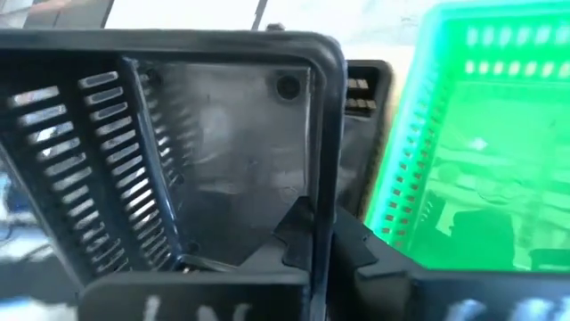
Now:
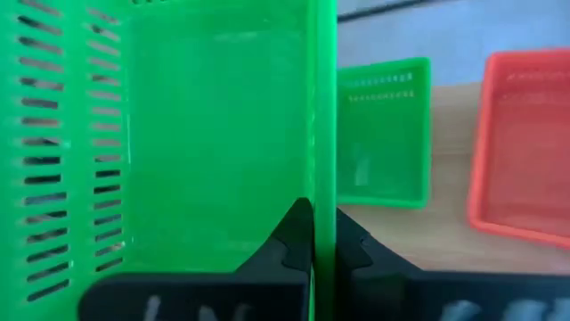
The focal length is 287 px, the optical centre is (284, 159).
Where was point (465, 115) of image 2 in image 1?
out of view
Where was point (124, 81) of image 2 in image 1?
out of view
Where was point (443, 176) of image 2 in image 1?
out of view
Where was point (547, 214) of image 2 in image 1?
out of view
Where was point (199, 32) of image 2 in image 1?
out of view
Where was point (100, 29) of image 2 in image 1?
out of view
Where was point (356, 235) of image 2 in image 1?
on the gripper
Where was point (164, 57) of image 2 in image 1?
out of view
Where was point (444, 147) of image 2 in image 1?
out of view
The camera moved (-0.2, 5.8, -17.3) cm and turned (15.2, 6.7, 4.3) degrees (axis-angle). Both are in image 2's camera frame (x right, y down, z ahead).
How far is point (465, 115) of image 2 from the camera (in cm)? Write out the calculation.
Match in image 1: out of view, so can't triangulate
Depth by eye ~ 30.7 cm
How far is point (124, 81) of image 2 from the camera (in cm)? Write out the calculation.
Match in image 1: out of view, so can't triangulate
Depth by eye ~ 18.5 cm
